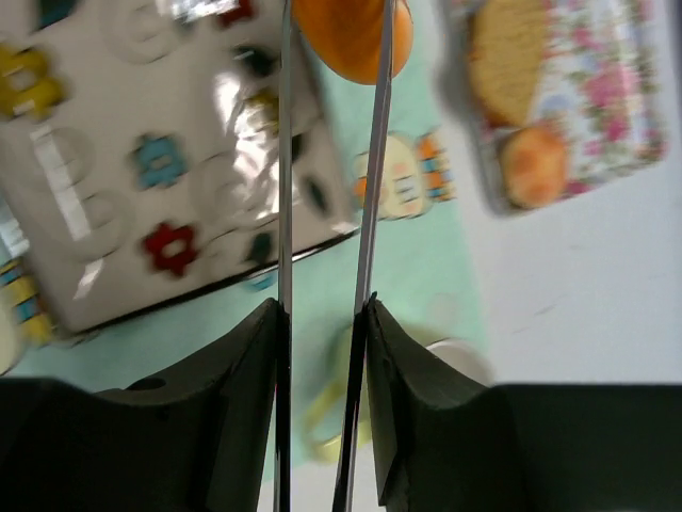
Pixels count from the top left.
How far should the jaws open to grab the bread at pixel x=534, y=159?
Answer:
2.2 inches
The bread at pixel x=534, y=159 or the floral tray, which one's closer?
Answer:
the bread
